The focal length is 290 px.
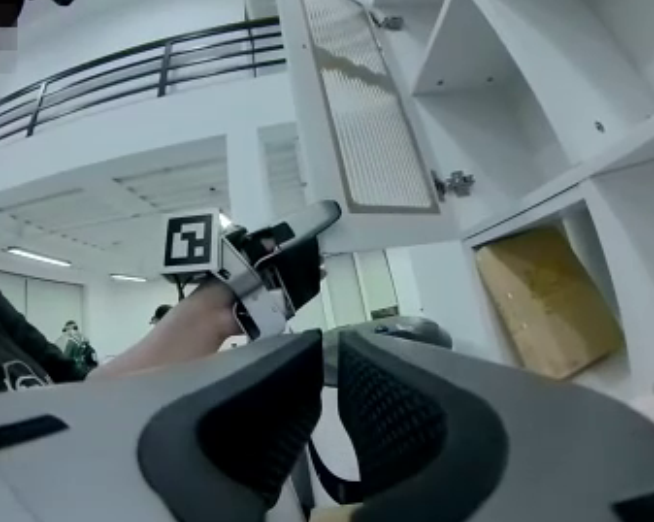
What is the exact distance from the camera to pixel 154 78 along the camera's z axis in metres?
2.07

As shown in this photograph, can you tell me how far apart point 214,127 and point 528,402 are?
213.6 cm

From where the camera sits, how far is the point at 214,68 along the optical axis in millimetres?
2101

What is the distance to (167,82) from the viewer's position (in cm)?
203.3

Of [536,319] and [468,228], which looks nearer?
[536,319]

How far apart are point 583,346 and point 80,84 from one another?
12.593 feet

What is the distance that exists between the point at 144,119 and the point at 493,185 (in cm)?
233.2

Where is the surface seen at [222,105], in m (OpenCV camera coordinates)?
(-0.755, -1.064, 1.797)

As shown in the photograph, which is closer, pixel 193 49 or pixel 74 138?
pixel 74 138

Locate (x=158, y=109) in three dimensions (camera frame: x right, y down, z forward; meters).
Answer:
(-1.292, -1.075, 1.817)

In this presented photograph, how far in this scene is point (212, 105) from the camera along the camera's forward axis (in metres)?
1.80

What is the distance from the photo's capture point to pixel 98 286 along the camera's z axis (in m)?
5.76

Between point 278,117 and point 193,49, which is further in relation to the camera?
point 193,49

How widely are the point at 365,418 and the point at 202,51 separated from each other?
9.861 ft

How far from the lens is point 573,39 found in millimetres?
240

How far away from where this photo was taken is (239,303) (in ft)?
0.98

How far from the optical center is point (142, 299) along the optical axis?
571.2 centimetres
